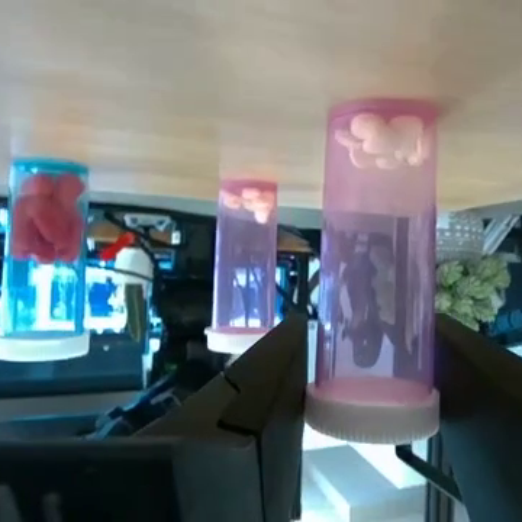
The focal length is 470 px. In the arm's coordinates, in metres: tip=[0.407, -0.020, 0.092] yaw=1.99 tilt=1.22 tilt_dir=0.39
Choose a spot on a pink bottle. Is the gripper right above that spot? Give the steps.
Pink bottle: pixel (371, 396)
Spot straight below the gripper: (393, 134)
Offset right in the image ≈ -0.002 m
Offset up in the image ≈ 0.022 m, ignoring height (the point only appears below the landing spot because of the viewpoint)
Image right, in the arm's axes = (cos(yaw), sin(yaw)) = (cos(1.99), sin(1.99)) = (-0.407, 0.913)
Image up, in the arm's axes = (-sin(yaw), cos(yaw)) = (-0.913, -0.407)
Move = offset right × image right + offset up × image up = -0.002 × (-0.407, 0.913) + 0.022 × (-0.913, -0.407) = (-0.019, -0.011) m
New position = tip + move = (0.407, -0.020) + (-0.019, -0.011) = (0.388, -0.031) m
Distance to move = √((-0.019)² + (-0.011)²) = 0.022 m
Lined up (within 0.02 m)? 0.022 ≥ 0.02, so no
